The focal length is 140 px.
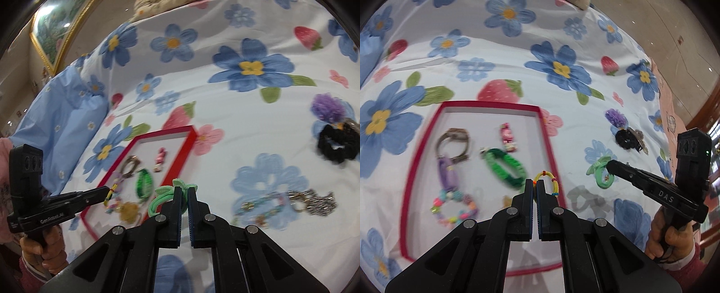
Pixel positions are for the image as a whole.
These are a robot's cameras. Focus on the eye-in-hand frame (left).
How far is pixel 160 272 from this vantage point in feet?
0.427

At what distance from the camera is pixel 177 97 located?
0.439 metres

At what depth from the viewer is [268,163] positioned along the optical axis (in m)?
0.175

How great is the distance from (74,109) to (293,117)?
3.498 ft

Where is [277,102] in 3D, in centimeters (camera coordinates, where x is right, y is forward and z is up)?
(20.1, 23.0, 11.1)

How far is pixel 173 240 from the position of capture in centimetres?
6.5

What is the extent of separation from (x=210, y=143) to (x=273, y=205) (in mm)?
159

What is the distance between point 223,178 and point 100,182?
0.304 metres

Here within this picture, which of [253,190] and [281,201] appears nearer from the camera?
[281,201]

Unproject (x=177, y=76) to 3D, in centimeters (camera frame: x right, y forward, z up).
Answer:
(-2.0, 47.5, 30.1)

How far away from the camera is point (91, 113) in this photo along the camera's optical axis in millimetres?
638

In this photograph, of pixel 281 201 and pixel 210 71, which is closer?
pixel 281 201

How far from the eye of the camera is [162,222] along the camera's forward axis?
0.073 meters

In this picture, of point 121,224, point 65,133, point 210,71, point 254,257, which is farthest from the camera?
point 65,133

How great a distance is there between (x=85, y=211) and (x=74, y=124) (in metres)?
0.593

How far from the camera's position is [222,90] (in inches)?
13.53

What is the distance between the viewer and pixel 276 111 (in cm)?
22.0
